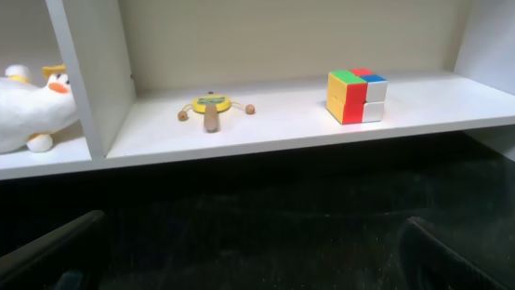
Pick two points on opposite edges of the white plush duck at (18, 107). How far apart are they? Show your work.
Actual span ~ 9.0 cm
Edges: (17, 65), (19, 147)
Apparent span = sqrt((19 - 17)**2 + (147 - 65)**2) = 82 px
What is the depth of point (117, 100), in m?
0.367
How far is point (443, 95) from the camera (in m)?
0.436
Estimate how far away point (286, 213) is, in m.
0.353
